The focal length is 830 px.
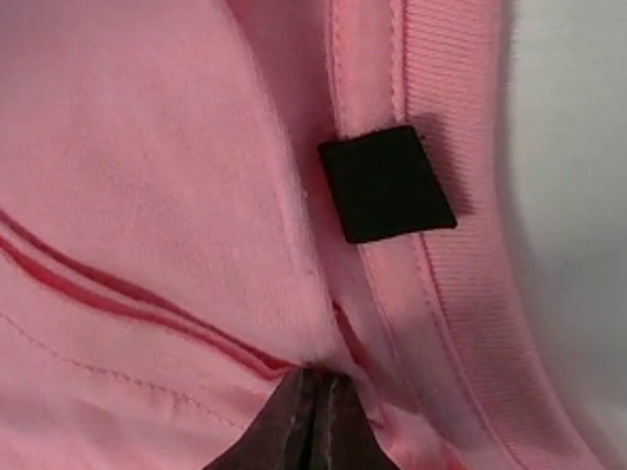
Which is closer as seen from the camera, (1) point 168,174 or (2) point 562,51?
(2) point 562,51

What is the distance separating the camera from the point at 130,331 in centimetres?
14.6

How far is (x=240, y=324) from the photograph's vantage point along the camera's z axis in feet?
0.453

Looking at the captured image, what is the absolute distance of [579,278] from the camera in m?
0.119

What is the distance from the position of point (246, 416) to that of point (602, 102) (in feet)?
0.280

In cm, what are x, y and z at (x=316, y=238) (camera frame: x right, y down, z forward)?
(0.1, 0.1, 12.7)

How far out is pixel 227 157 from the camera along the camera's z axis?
0.121 meters

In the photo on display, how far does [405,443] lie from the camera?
142 mm

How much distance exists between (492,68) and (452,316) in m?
0.039

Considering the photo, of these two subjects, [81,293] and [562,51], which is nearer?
[562,51]

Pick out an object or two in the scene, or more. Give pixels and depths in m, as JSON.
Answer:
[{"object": "small black tag", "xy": [386, 183], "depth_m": 0.116}]

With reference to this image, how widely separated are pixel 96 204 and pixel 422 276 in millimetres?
53

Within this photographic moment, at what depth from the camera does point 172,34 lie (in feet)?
0.379

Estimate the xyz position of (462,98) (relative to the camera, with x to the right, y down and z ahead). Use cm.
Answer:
(1.9, -1.8, 10.9)

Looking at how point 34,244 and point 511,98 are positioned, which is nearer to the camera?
point 511,98

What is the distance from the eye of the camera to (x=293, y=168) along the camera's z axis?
11.9 cm

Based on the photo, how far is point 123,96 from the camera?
12.2 cm
